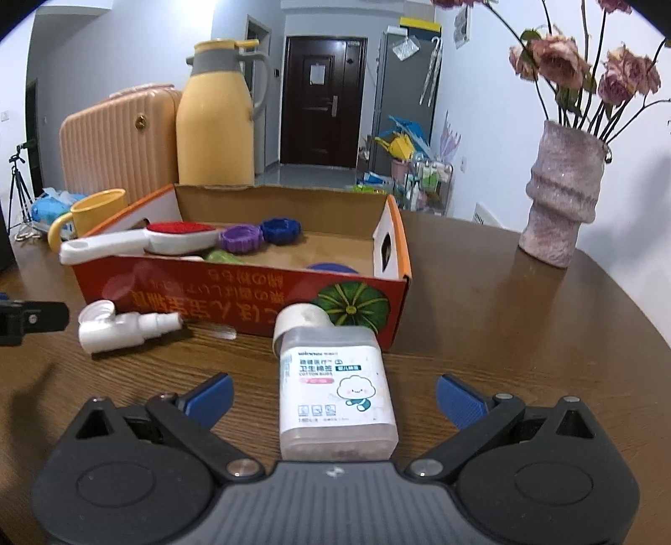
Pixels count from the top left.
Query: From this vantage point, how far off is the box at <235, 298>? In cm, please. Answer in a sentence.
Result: The scene depth at the box at <235, 298> is 23.0cm.
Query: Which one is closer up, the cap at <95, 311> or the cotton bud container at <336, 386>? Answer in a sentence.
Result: Depth-wise, of the cap at <95, 311> and the cotton bud container at <336, 386>, the nearer is the cotton bud container.
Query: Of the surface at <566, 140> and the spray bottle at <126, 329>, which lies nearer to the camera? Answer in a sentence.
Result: In this photo, of the surface at <566, 140> and the spray bottle at <126, 329>, the one closer to the camera is the spray bottle at <126, 329>.
